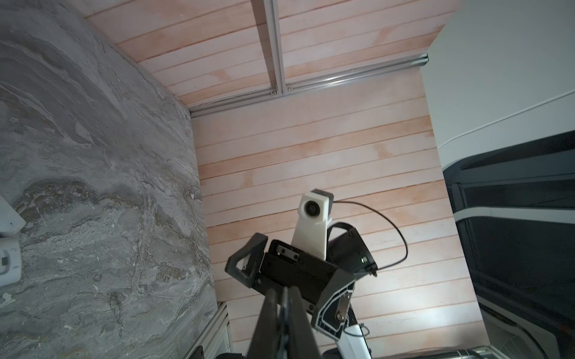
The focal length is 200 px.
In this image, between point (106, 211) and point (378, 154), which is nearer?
point (106, 211)

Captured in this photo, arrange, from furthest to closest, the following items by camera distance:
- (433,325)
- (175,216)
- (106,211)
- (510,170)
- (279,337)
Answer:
(510,170)
(433,325)
(175,216)
(106,211)
(279,337)

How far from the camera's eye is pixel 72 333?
0.934ft

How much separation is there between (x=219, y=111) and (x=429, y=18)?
0.778m

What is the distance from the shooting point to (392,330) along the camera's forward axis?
0.745 m

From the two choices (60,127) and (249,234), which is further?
(249,234)

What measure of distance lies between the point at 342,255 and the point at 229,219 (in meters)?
0.592

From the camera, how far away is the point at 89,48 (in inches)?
15.59

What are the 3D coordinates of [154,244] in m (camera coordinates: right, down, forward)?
(-0.297, 0.131, 0.474)

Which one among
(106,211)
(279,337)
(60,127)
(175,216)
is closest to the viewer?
(279,337)

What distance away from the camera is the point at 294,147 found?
82.4cm

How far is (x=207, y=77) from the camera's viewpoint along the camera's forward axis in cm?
67.4

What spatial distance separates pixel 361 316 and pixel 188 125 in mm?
937

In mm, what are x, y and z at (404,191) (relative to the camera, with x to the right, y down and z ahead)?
(483, 21, 786)

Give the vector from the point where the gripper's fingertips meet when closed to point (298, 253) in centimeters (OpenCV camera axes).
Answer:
(2.4, 3.5, 17.6)

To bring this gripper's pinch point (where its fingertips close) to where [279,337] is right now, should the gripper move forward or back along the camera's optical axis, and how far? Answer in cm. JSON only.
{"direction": "back", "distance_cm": 1.8}

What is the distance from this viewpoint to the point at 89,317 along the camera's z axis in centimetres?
31.0

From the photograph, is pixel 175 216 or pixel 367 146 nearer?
pixel 175 216

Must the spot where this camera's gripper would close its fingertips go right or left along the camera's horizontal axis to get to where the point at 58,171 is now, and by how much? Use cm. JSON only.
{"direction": "left", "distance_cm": 33.7}

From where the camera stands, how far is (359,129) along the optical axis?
31.86 inches

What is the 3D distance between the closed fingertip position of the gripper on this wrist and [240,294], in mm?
802

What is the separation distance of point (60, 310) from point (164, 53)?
22.34 inches

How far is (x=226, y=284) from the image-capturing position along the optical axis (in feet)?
2.631

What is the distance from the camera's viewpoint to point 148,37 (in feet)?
1.624

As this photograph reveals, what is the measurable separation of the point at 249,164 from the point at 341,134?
39.1 cm

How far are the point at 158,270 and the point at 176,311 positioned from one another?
118 millimetres

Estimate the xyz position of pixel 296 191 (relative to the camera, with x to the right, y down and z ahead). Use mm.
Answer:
(59, 25, 814)
